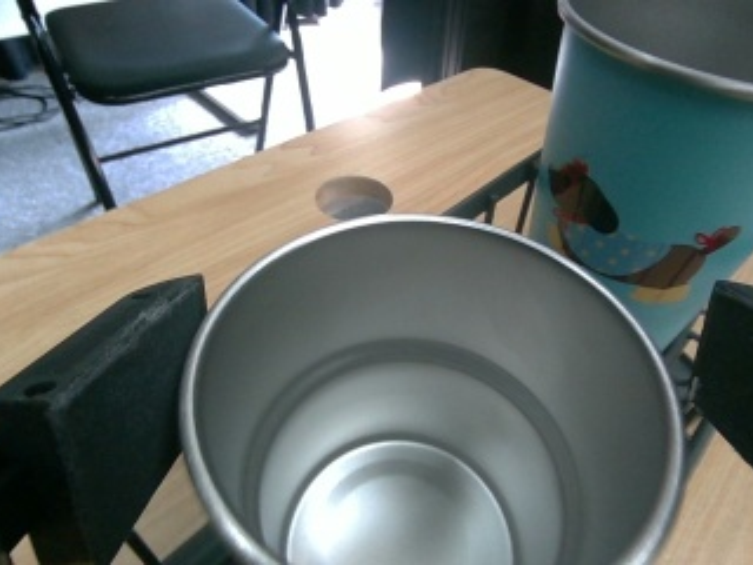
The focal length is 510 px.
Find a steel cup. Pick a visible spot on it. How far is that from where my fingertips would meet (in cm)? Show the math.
Where the fingertips would meet: at (448, 316), depth ≈ 11.4 cm
Steel cup: at (424, 401), depth ≈ 11.6 cm
Forward = object depth - fingertip depth = 11.6 - 11.4 = 0.2 cm
Right of the fingertips ≈ -0.5 cm
Down from the fingertips ≈ 1.9 cm
Distance = √(forward² + right² + down²) = √(0.2² + (-0.5)² + 1.9²) = 2.0 cm
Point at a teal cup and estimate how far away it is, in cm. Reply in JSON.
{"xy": [718, 154], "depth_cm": 11.3}
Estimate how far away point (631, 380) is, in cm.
8.9
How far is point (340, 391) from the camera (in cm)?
11.1
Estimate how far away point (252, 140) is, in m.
1.479
